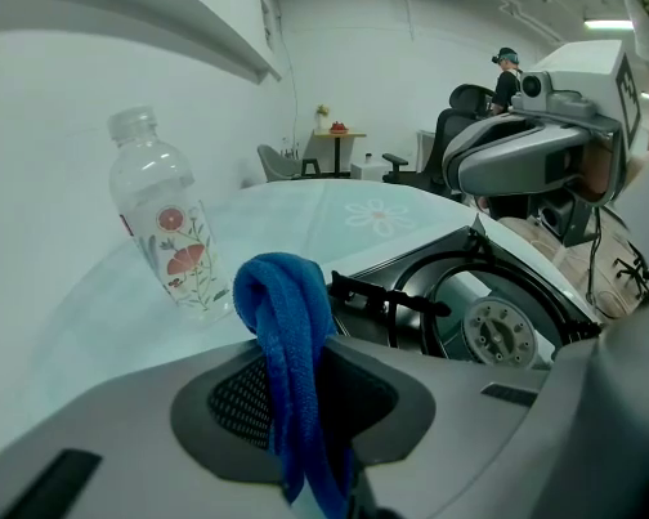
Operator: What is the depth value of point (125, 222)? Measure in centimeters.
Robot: 10.5 centimeters
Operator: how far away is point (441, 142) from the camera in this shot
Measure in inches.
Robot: 36.2 inches
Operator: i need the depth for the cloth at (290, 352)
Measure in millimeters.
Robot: 85 millimeters
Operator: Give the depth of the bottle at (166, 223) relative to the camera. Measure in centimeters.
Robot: 12.4 centimeters
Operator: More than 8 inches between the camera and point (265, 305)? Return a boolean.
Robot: False
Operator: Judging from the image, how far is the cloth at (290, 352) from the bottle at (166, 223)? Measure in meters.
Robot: 0.138 meters
